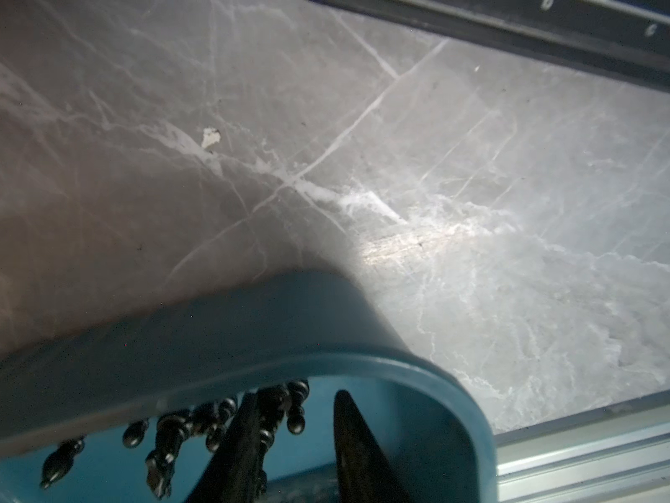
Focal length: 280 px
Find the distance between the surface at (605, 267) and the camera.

0.158m

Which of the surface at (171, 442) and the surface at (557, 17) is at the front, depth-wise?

the surface at (557, 17)

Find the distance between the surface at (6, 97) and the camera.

0.080m

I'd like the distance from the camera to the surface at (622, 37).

0.096m

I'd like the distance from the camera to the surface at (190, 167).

0.101m

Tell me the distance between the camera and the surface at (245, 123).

0.099m

